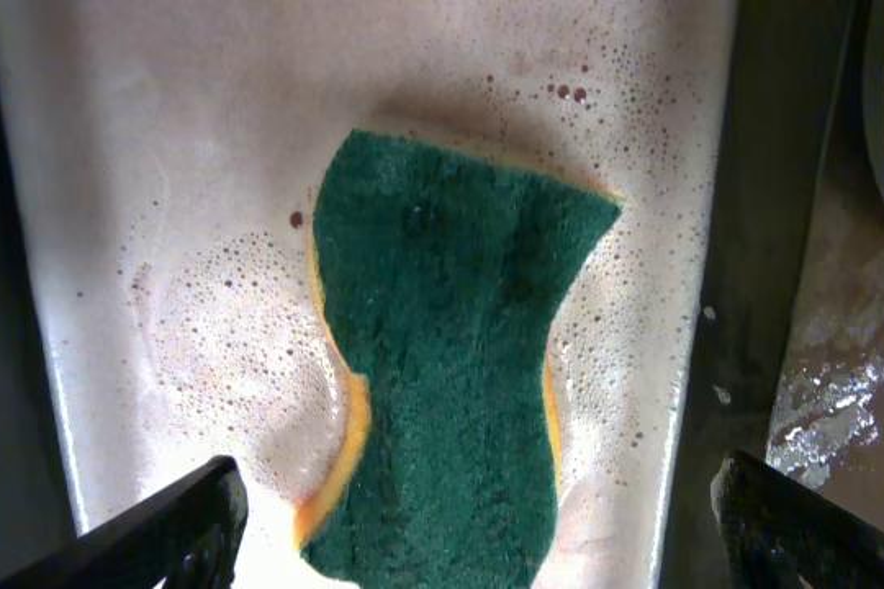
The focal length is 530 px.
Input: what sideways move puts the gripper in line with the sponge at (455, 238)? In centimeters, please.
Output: The arm's lateral step to align the jaws with the sponge at (455, 238) is 0.5 centimeters to the left.
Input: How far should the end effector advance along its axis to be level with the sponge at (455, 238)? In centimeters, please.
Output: Along the gripper's pointing direction, the sponge at (455, 238) lies ahead of the fingertips by 3.8 centimeters.
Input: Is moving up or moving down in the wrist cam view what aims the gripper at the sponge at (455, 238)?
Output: In my own camera frame, to point at the sponge at (455, 238) I have to go up.
